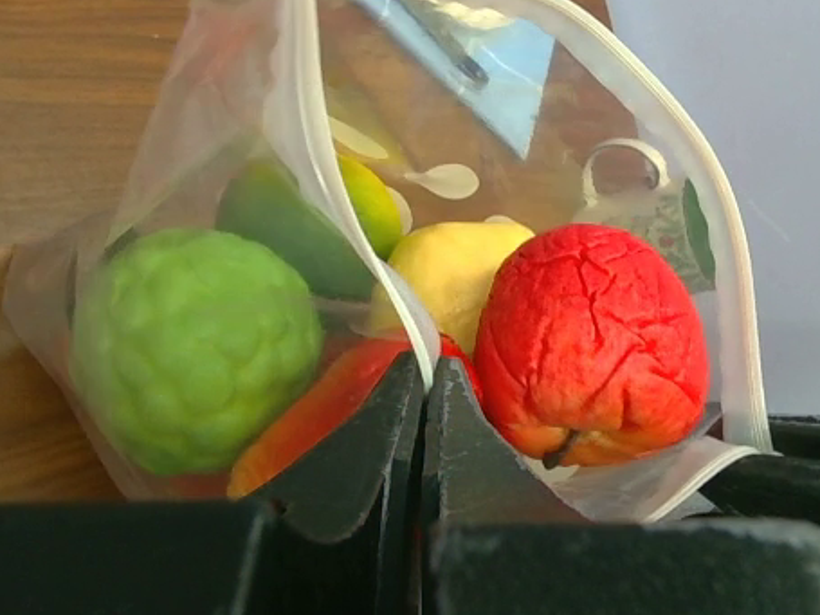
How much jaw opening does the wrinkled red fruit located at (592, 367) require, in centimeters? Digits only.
6.3

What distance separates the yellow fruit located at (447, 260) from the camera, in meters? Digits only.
0.201

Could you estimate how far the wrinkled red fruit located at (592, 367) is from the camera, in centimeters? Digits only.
17.7

